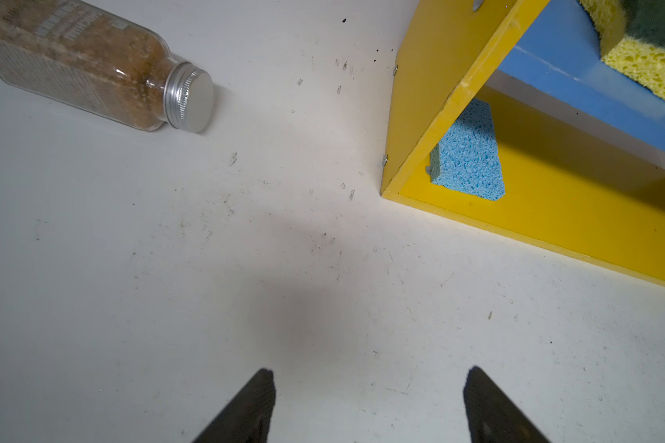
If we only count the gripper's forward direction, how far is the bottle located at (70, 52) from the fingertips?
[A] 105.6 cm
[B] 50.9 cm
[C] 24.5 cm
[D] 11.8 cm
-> D
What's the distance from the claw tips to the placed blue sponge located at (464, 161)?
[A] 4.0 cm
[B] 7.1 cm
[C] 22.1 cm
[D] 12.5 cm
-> C
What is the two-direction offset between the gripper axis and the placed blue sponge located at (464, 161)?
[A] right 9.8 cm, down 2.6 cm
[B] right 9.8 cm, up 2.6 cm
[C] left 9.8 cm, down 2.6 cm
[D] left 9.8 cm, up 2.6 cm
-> B
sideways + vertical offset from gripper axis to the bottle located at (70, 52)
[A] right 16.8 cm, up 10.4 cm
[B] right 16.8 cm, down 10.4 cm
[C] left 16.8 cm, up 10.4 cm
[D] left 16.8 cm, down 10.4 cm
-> C
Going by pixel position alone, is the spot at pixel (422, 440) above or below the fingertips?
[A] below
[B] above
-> A
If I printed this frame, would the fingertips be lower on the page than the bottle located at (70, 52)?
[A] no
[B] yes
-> B
